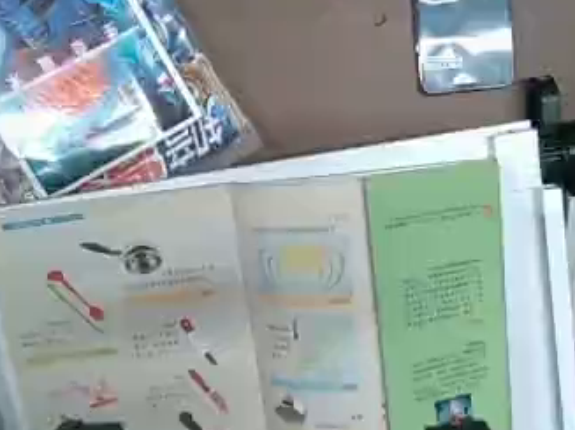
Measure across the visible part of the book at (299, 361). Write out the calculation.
True size: about 33.8 cm
Edges: (9, 389), (506, 342)
Size in the image = sqrt((506 - 9)^2 + (389 - 342)^2) = 499 px
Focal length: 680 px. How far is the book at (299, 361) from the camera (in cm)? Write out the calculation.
Depth = focal length * true size / size in the image = 680 * 33.8 / 499 = 46.1 cm
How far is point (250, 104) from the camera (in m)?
0.550
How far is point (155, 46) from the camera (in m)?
0.530
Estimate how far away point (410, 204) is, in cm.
40.4
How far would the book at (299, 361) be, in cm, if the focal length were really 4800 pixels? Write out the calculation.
Depth = focal length * true size / size in the image = 4800 * 33.8 / 499 = 325.1 cm
